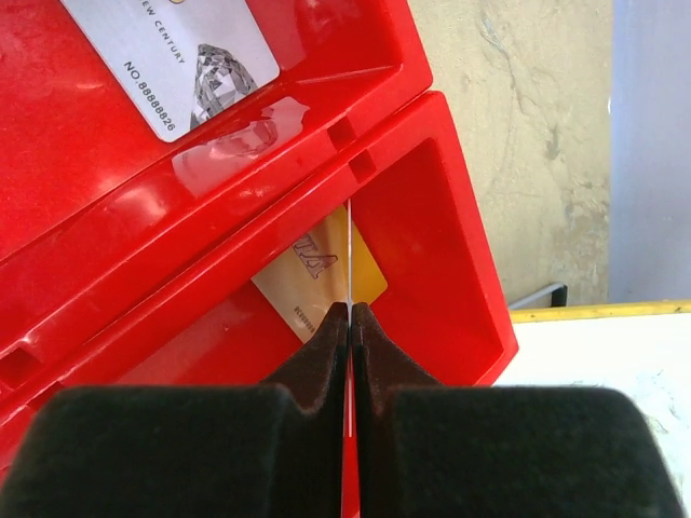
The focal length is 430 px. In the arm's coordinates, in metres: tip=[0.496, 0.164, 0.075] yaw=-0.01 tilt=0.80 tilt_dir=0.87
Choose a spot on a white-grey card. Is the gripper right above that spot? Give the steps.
White-grey card: pixel (185, 55)
Spot straight below the gripper: (289, 273)
Gap right in the picture ≈ -0.035 m
Gap up in the picture ≈ 0.086 m
Picture right, in the arm's axes = (cos(yaw), sin(yaw)) = (cos(-0.01), sin(-0.01)) = (1.000, -0.010)
Picture up, in the arm's axes = (-sin(yaw), cos(yaw)) = (0.010, 1.000)
Move = gap right × picture right + gap up × picture up = -0.035 × (1.000, -0.010) + 0.086 × (0.010, 1.000) = (-0.034, 0.086) m
New position = tip + move = (0.496, 0.164) + (-0.034, 0.086) = (0.462, 0.250) m
Distance to move = √((-0.034)² + 0.086²) = 0.092 m
Lined up (within 0.02 m)? 0.092 ≥ 0.02, so no
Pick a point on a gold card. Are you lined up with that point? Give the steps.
Gold card: pixel (325, 270)
Spot straight below the gripper: (289, 273)
Gap right in the picture ≈ 0.018 m
Gap up in the picture ≈ -0.002 m
Picture right, in the arm's axes = (cos(yaw), sin(yaw)) = (cos(-0.01), sin(-0.01)) = (1.000, -0.010)
Picture up, in the arm's axes = (-sin(yaw), cos(yaw)) = (0.010, 1.000)
Move = gap right × picture right + gap up × picture up = 0.018 × (1.000, -0.010) + (-0.002) × (0.010, 1.000) = (0.018, -0.002) m
New position = tip + move = (0.496, 0.164) + (0.018, -0.002) = (0.514, 0.162) m
Distance to move = √(0.018² + (-0.002)²) = 0.018 m
Lined up (within 0.02 m)? 0.018 < 0.02, so yes
